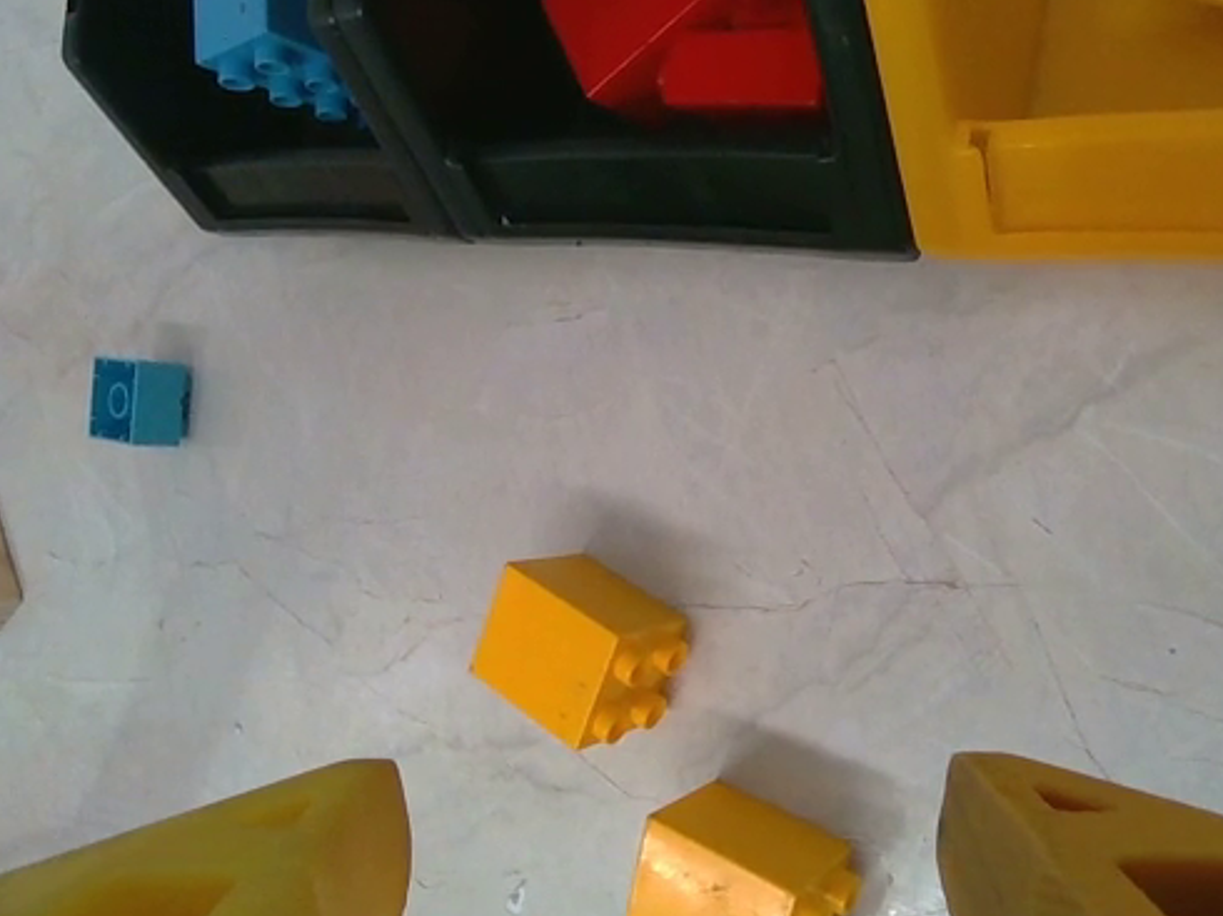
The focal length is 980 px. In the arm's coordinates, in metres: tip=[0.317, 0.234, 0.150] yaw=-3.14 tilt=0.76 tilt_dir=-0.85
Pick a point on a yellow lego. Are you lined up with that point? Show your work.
Yellow lego: pixel (742, 902)
Spot straight below the gripper: (1008, 650)
Gap right in the picture ≈ -0.049 m
Gap up in the picture ≈ -0.052 m
Picture right, in the arm's axes = (cos(yaw), sin(yaw)) = (cos(-3.14), sin(-3.14)) = (-1.000, -0.002)
Picture up, in the arm's axes = (-sin(yaw), cos(yaw)) = (0.002, -1.000)
Move = gap right * picture right + gap up * picture up = -0.049 * (-1.000, -0.002) + (-0.052) * (0.002, -1.000) = (0.049, 0.052) m
Target = tip + move = (0.317, 0.234) + (0.049, 0.052) = (0.366, 0.286) m
Length of the move = sqrt(0.049^2 + 0.052^2) = 0.071 m
Lined up (within 0.02 m)? 0.071 >= 0.02, so no
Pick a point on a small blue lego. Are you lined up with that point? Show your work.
Small blue lego: pixel (138, 403)
Spot straight below the gripper: (1008, 650)
Gap right in the picture ≈ -0.300 m
Gap up in the picture ≈ 0.074 m
Picture right, in the arm's axes = (cos(yaw), sin(yaw)) = (cos(-3.14), sin(-3.14)) = (-1.000, -0.002)
Picture up, in the arm's axes = (-sin(yaw), cos(yaw)) = (0.002, -1.000)
Move = gap right * picture right + gap up * picture up = -0.300 * (-1.000, -0.002) + 0.074 * (0.002, -1.000) = (0.300, -0.073) m
Target = tip + move = (0.317, 0.234) + (0.300, -0.073) = (0.617, 0.161) m
Length of the move = sqrt(0.300^2 + (-0.073)^2) = 0.309 m
Lined up (within 0.02 m)? 0.309 >= 0.02, so no
